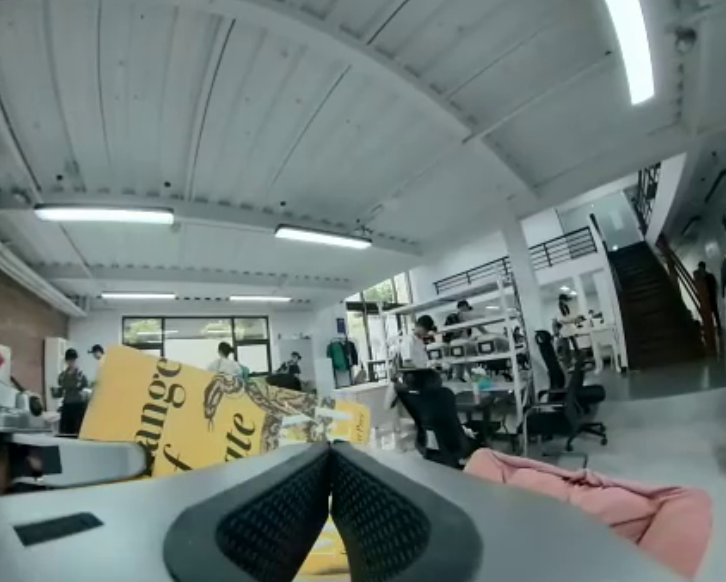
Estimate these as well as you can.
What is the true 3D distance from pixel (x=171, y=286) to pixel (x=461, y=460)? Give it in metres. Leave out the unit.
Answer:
4.515
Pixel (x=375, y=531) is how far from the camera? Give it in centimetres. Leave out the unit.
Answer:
6.5
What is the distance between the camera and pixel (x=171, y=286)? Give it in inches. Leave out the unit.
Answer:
139.8
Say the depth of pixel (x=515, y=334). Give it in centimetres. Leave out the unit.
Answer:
301.5
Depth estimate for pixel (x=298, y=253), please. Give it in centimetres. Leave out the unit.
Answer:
380.9
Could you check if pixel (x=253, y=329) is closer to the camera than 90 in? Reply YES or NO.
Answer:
NO
